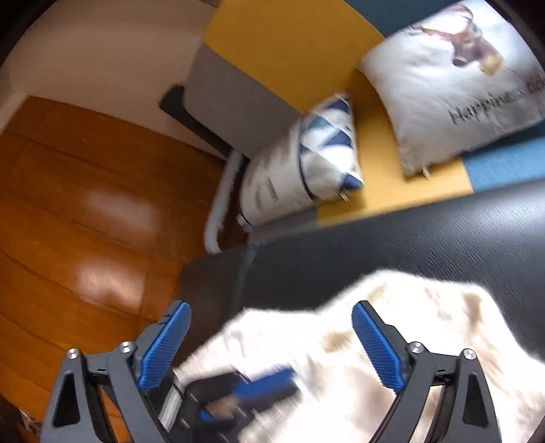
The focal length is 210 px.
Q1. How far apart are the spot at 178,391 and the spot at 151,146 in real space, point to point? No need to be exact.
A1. 1466 mm

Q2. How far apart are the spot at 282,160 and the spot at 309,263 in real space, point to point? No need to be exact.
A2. 409 mm

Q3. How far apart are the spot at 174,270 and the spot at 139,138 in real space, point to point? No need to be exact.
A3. 931 mm

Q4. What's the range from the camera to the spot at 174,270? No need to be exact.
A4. 1135 mm

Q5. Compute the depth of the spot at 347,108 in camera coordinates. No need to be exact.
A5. 498 mm

